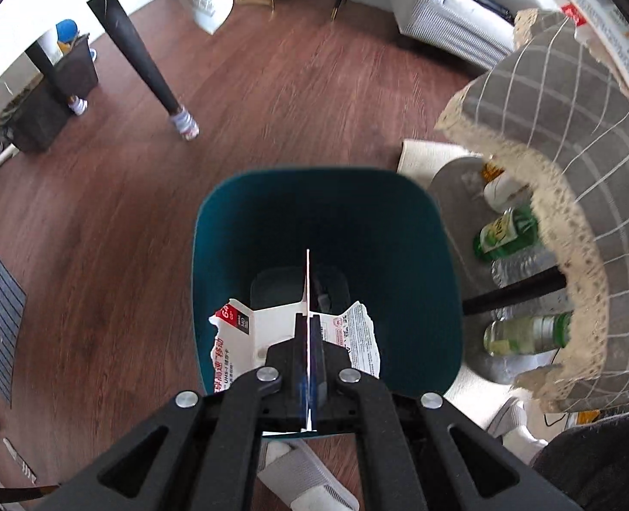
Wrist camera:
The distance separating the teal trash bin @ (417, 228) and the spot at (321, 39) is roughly 92.7 centimetres.
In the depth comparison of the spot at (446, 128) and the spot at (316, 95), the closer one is the spot at (446, 128).
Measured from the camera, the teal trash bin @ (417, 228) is 26.9 centimetres away.
